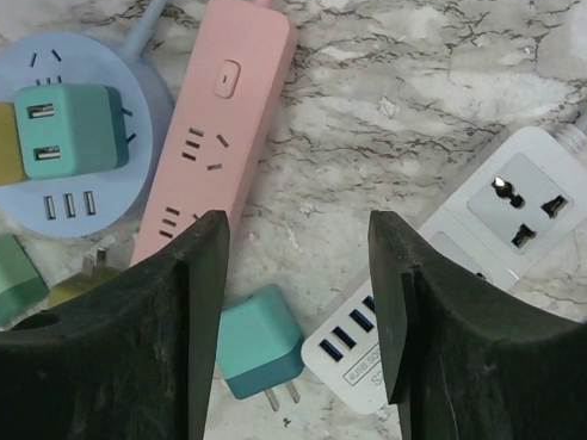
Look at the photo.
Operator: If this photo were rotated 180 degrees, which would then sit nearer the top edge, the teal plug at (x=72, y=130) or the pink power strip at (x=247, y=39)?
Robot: the teal plug
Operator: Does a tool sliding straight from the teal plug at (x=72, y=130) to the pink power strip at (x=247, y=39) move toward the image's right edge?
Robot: yes
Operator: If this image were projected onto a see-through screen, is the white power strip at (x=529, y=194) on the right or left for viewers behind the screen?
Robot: left
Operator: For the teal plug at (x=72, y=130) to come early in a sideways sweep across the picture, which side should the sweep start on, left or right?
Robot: left
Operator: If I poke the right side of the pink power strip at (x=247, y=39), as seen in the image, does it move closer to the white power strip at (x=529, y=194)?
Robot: no
